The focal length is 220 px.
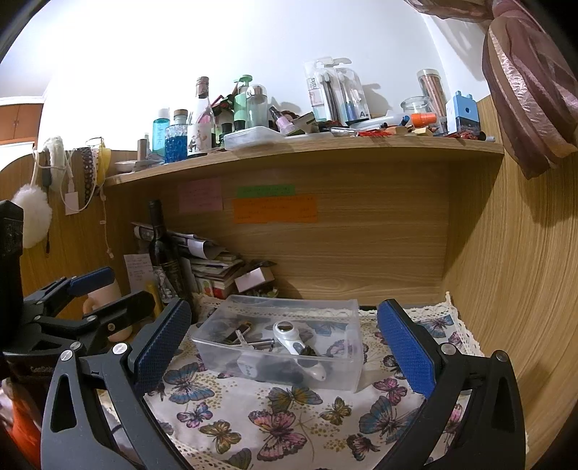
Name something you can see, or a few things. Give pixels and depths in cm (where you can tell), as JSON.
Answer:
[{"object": "shelf", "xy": [325, 145], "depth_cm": 25.5}, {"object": "wooden wall", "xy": [524, 289]}, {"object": "dark wine bottle", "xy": [164, 253], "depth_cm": 41.2}, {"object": "butterfly cloth", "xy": [282, 416], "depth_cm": 23.1}, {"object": "round lens", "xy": [293, 340], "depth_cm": 36.1}, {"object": "clear plastic box", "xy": [224, 358]}]

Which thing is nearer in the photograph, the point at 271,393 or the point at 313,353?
the point at 271,393

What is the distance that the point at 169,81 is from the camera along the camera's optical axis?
518 millimetres

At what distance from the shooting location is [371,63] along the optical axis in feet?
1.247

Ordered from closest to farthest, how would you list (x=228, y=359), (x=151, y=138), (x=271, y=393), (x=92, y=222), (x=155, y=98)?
1. (x=271, y=393)
2. (x=228, y=359)
3. (x=92, y=222)
4. (x=151, y=138)
5. (x=155, y=98)

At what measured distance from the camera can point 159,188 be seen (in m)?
0.585

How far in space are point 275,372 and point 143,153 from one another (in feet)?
1.596

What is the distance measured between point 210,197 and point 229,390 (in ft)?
1.488

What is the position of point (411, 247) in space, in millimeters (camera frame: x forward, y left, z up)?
(453, -294, -18)

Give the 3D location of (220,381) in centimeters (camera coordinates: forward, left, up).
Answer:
(29.3, 10.0, -22.5)

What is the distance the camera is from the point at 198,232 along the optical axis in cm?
58.9

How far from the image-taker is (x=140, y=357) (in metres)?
0.062

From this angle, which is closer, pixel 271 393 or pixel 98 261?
pixel 271 393

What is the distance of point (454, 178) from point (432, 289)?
273 mm

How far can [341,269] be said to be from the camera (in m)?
0.512

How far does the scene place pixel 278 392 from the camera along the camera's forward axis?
0.895ft

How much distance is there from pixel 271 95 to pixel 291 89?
2.03 inches

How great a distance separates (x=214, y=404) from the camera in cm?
24.8
